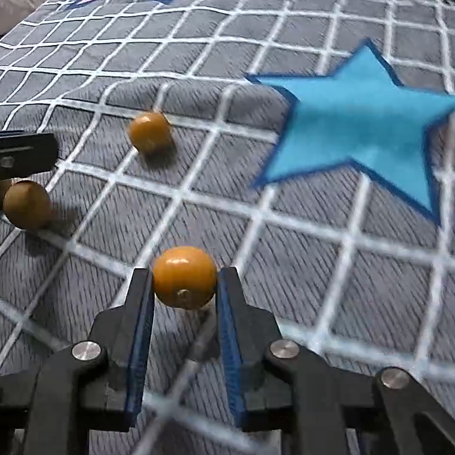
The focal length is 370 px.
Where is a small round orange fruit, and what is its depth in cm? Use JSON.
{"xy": [183, 272], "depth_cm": 11.6}
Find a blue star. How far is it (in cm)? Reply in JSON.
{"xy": [356, 117], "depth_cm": 16.1}
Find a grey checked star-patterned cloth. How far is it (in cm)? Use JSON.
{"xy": [389, 283], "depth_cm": 11.8}
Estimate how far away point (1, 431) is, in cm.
6.1
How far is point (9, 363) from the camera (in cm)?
14.0
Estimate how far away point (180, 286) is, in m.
0.115
